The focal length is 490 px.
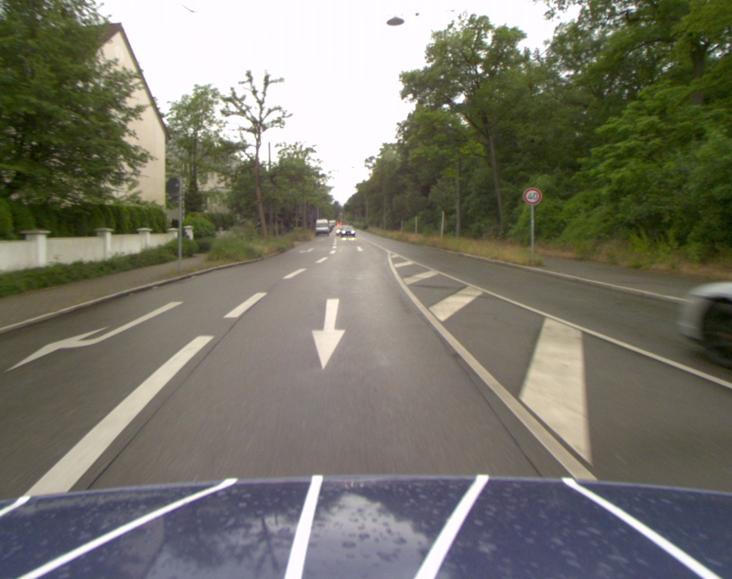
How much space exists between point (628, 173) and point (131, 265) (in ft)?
65.6

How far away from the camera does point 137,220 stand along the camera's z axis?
20.1 meters

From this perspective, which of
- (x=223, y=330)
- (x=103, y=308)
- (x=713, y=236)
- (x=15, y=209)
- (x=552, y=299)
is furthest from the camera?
(x=713, y=236)

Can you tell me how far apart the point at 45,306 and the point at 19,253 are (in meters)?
3.32

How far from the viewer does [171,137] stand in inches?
1296

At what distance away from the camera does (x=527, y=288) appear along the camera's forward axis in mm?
12953

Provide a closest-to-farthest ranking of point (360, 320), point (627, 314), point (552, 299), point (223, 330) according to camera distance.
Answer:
1. point (223, 330)
2. point (360, 320)
3. point (627, 314)
4. point (552, 299)

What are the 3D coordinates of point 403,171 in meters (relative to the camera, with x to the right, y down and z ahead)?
(5.38, -18.85, 76.72)

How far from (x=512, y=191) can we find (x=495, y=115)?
14.4m

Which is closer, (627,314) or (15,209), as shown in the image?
(627,314)

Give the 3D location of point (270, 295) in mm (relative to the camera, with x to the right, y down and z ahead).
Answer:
(-2365, 128, 11636)

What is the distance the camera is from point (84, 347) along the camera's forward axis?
692 cm

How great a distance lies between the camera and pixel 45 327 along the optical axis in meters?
8.15

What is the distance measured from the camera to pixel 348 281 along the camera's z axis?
14.0 metres

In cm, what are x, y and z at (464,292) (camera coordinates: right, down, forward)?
(224, 2, 1192)

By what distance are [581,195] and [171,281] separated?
24.4 metres

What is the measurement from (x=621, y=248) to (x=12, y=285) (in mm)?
22354

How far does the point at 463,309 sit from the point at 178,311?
5.69m

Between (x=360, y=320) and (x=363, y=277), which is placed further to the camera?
(x=363, y=277)

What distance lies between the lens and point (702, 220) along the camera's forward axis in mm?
18530

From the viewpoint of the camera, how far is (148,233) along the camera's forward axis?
2015cm

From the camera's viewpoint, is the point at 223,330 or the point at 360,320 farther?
the point at 360,320

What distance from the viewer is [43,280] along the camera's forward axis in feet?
38.2
